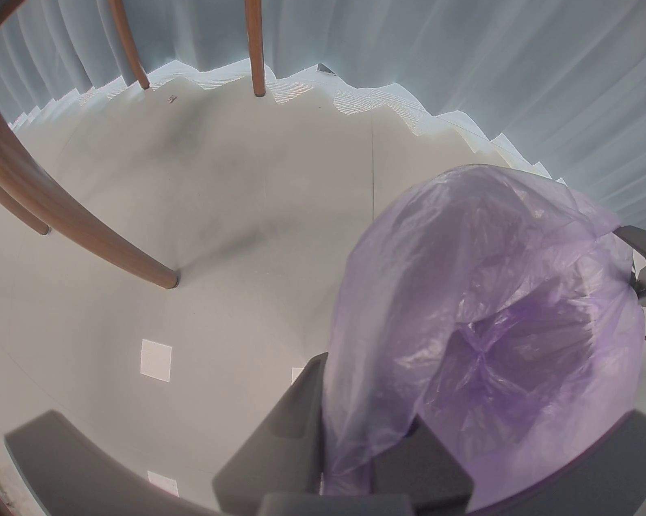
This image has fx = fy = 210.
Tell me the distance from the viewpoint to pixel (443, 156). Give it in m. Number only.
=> 0.423
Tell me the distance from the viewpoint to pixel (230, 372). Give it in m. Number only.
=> 0.255
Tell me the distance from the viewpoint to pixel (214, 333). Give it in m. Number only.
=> 0.265
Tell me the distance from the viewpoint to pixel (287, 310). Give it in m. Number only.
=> 0.289
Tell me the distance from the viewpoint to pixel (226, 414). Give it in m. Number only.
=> 0.238
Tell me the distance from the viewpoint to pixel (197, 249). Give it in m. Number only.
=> 0.289
